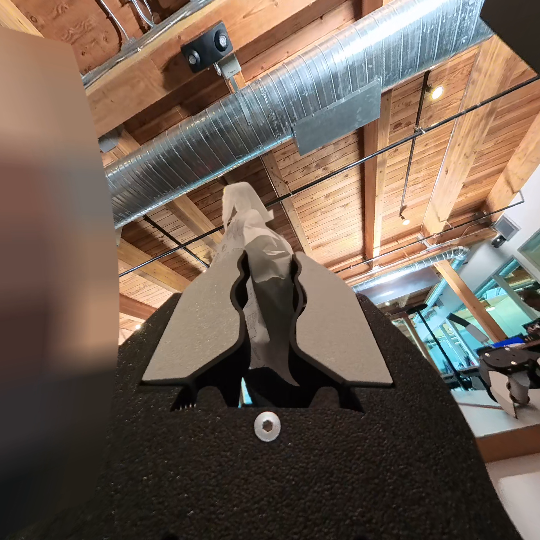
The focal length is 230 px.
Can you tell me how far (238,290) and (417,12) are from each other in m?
2.239

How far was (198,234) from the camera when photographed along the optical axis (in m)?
3.102

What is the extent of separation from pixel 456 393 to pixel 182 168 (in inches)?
85.93

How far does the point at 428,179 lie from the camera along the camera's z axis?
12.198 feet

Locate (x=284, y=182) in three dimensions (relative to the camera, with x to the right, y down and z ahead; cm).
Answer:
(17.6, -104.6, 270.5)

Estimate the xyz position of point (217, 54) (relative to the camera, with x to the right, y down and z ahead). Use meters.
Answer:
(-0.332, -1.359, 1.428)

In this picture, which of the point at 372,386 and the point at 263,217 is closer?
the point at 372,386

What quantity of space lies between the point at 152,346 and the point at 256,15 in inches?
83.07

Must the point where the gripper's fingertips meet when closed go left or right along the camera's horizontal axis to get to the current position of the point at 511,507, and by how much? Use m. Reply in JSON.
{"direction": "right", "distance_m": 0.237}

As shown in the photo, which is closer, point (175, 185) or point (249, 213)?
point (249, 213)

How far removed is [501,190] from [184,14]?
550.0 centimetres

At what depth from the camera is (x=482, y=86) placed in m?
2.474

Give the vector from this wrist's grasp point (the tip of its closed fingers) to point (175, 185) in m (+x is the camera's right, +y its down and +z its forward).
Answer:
(-0.797, -0.704, 1.770)

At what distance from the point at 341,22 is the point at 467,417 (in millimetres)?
2842

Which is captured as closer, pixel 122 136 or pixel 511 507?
pixel 511 507

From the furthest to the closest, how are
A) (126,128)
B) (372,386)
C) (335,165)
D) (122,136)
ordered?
(335,165) → (126,128) → (122,136) → (372,386)

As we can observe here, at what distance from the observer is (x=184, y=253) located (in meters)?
3.773

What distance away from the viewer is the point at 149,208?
6.741 feet

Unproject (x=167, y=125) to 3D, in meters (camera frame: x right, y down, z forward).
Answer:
(-1.015, -1.423, 2.236)

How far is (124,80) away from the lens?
59.37 inches

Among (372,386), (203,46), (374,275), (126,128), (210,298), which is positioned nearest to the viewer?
(372,386)

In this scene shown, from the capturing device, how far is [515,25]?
311mm

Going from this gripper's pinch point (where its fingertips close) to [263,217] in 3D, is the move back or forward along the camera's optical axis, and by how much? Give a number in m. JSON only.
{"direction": "forward", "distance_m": 0.020}

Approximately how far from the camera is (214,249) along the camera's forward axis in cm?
355.1

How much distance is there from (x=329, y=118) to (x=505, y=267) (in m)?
5.709

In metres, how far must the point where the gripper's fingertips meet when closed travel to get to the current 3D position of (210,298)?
0.062

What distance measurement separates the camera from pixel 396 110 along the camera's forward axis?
2667 mm
